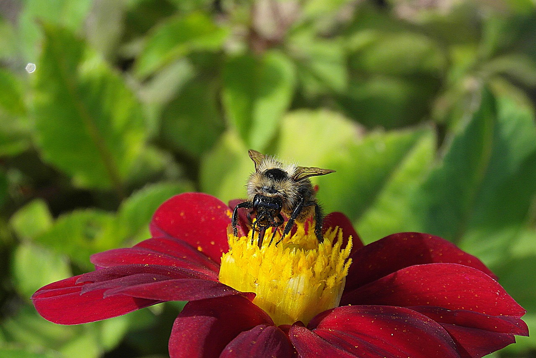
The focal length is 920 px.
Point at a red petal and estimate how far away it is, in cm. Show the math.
Location: (437, 291)
Opposite edges: (346, 291), (524, 310)
Span in the image = √((524 − 346)² + (310 − 291)²) = 179 px
True span ≈ 2.4 cm
Distance from the camera = focal length × true span ÷ span in the image = 920 × 2.4 ÷ 179 = 12.3 cm
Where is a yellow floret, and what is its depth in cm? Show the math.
Location: (289, 273)
Opposite edges: (220, 270), (346, 274)
Span in the image = √((346 − 220)² + (274 − 270)²) = 126 px
True span ≈ 1.8 cm
Distance from the camera = focal length × true span ÷ span in the image = 920 × 1.8 ÷ 126 = 13.1 cm
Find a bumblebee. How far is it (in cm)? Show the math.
Location: (279, 197)
Opposite edges: (231, 220), (334, 171)
Span in the image = √((334 − 231)² + (220 − 171)²) = 114 px
True span ≈ 1.6 cm
Distance from the camera = focal length × true span ÷ span in the image = 920 × 1.6 ÷ 114 = 12.9 cm
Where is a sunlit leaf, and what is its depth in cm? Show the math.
Location: (86, 113)
Opposite edges: (47, 25), (116, 189)
Span in the image = √((116 − 47)² + (189 − 25)²) = 178 px
True span ≈ 4.3 cm
Distance from the camera = focal length × true span ÷ span in the image = 920 × 4.3 ÷ 178 = 22.2 cm
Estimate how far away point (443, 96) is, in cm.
27.1
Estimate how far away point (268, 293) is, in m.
0.13
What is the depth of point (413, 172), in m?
0.19
